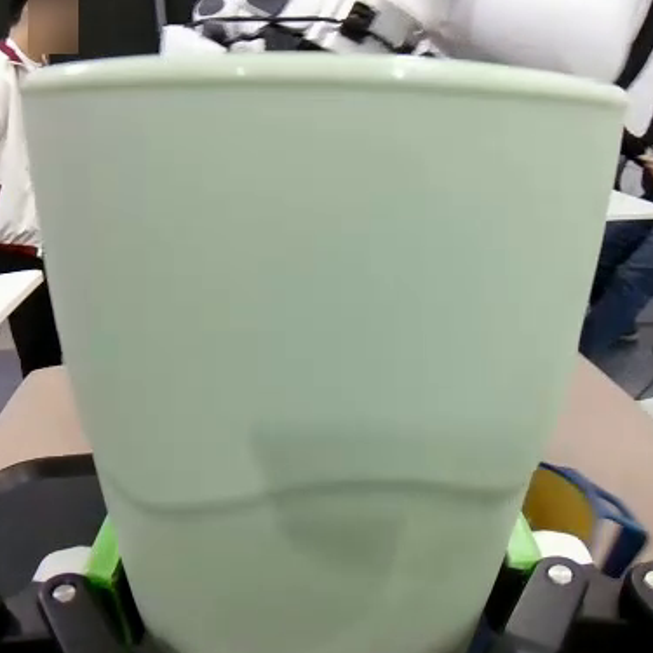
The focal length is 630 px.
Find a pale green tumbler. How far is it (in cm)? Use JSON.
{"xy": [319, 258], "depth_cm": 6.4}
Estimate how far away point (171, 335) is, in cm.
6.8
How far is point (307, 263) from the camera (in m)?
0.064
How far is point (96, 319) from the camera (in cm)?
6.9
